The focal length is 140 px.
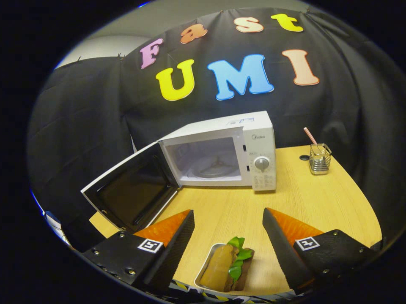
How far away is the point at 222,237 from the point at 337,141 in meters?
0.820

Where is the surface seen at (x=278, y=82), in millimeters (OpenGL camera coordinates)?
(391, 450, -590)

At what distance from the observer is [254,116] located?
0.489 meters

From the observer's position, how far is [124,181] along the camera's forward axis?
360mm

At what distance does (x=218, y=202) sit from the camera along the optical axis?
42.5 centimetres

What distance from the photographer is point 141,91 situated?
3.198 ft

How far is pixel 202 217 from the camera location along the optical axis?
38.6 centimetres

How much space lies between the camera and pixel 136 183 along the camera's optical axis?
0.400m

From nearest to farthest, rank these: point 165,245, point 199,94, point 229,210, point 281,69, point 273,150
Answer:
point 165,245
point 273,150
point 229,210
point 281,69
point 199,94

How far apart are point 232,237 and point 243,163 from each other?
10.11 inches

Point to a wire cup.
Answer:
[320, 159]

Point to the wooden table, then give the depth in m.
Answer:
(326,198), 0.258 m

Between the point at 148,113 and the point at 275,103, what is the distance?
91.5 cm

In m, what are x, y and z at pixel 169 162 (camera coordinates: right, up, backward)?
(-0.135, -0.047, -0.540)

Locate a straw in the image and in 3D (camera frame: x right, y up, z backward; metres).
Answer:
(310, 136), at (0.413, 0.078, -0.420)

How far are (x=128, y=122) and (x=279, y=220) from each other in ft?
4.411

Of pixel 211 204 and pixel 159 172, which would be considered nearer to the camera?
pixel 211 204

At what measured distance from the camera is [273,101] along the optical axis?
2.110 feet

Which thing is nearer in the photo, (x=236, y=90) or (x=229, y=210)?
(x=229, y=210)

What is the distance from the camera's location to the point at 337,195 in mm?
242
